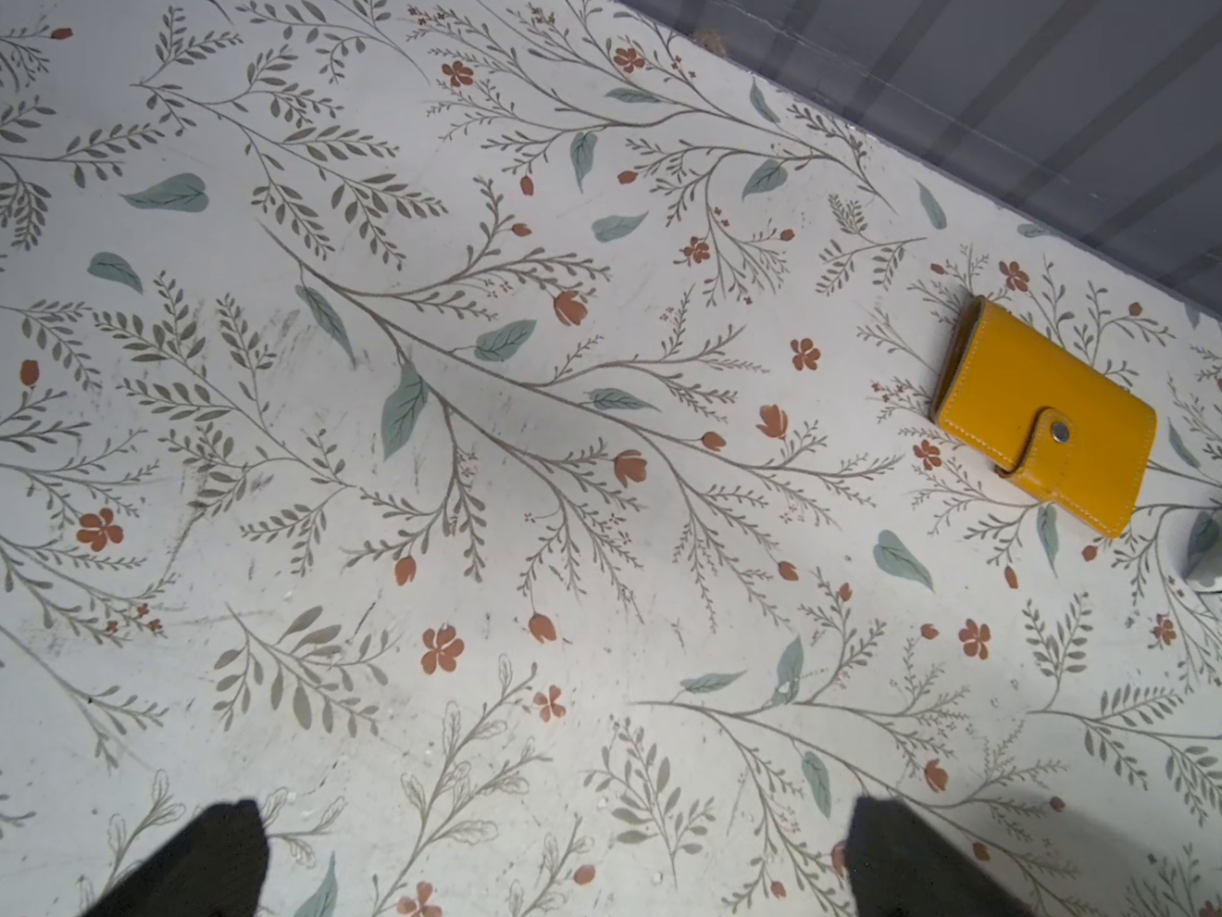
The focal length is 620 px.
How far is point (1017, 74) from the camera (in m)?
0.332
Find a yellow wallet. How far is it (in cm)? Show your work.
Pixel: (1057, 423)
Opposite edges: (949, 356), (1139, 483)
Apparent size = √((1139 - 949)² + (483 - 356)²) = 229 px
Actual size ≈ 10.6 cm
Depth = focal length · actual size / apparent size = 620 · 10.6 / 229 = 28.7 cm
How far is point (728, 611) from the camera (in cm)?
26.1
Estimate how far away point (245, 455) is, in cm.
23.9
